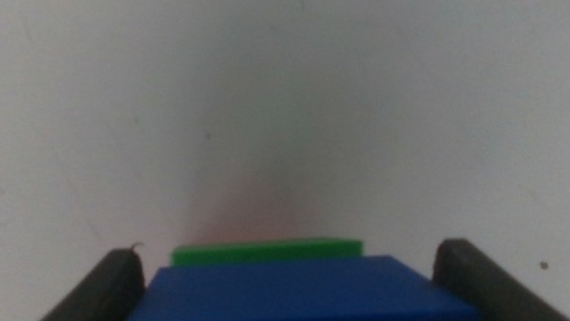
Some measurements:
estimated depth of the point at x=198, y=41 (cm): 25.8
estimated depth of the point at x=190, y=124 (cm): 25.5
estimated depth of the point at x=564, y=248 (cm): 26.4
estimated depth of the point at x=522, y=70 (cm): 27.1
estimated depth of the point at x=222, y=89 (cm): 25.7
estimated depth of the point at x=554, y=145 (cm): 26.9
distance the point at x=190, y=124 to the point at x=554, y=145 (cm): 14.6
